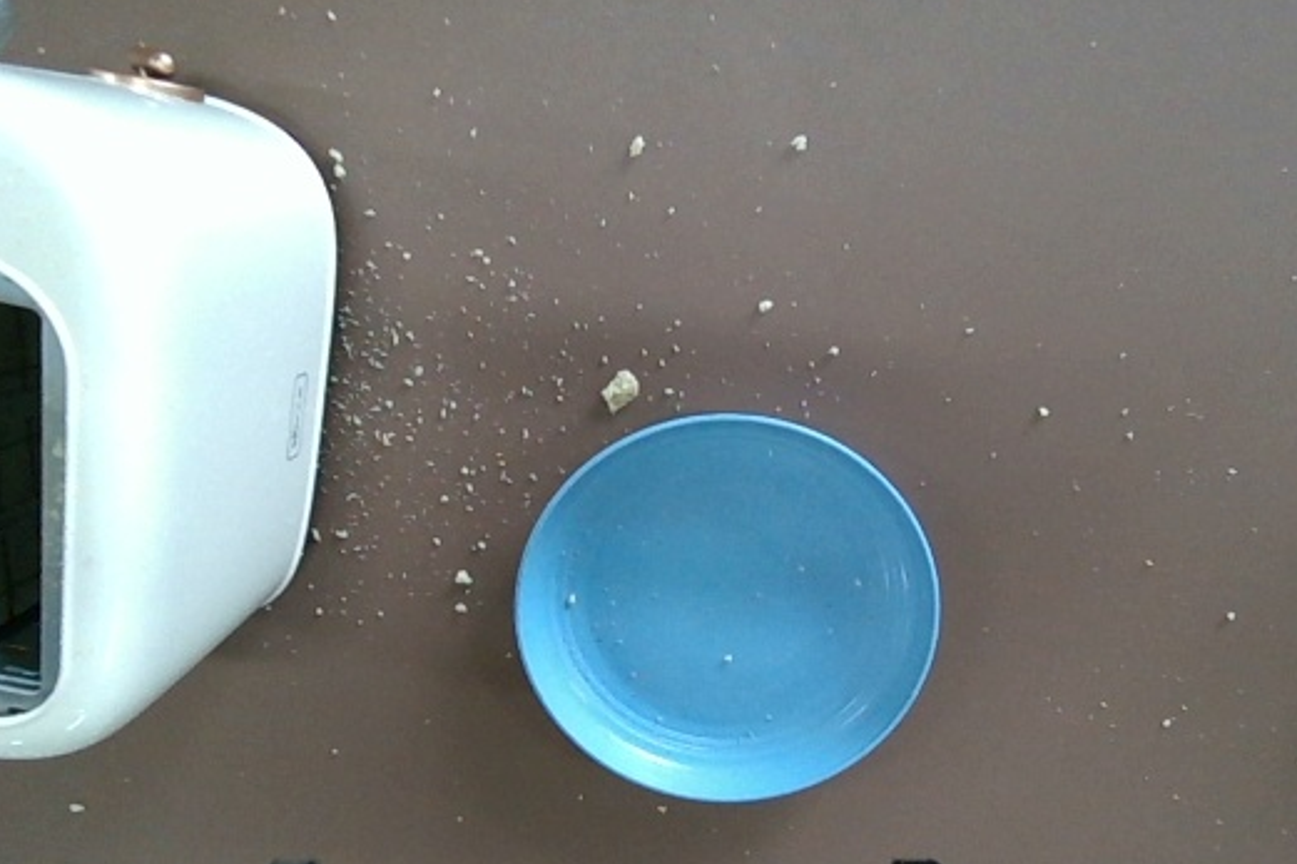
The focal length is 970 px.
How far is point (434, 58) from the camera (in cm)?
39.6
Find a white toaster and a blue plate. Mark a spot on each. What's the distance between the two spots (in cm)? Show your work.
White toaster: pixel (105, 250), depth ≈ 27.1 cm
Blue plate: pixel (730, 581), depth ≈ 46.2 cm
Offset in the image plane ≈ 21.7 cm
Depth offset = 46.2 − 27.1 = 19.1 cm
Total distance = √(offset in the image plane² + depth offset²) = √(21.7² + 19.1²) = 28.9 cm
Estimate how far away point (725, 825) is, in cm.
51.4
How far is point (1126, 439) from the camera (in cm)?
44.1
